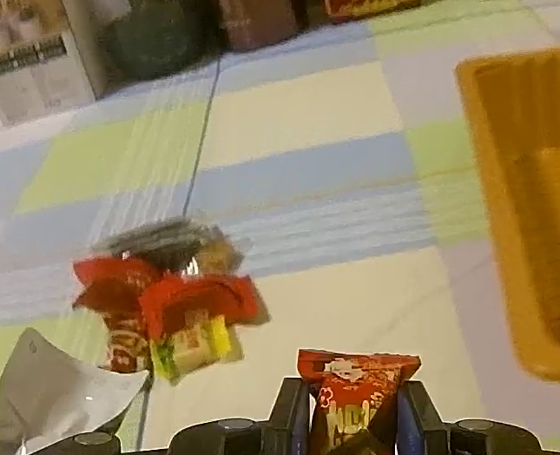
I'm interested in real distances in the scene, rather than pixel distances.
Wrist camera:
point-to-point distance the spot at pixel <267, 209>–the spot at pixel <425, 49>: 27 centimeters
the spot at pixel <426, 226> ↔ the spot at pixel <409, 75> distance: 22 centimeters
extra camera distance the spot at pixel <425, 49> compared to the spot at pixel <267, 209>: 15 centimeters
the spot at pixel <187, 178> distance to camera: 53 centimeters
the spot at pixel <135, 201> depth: 52 centimeters
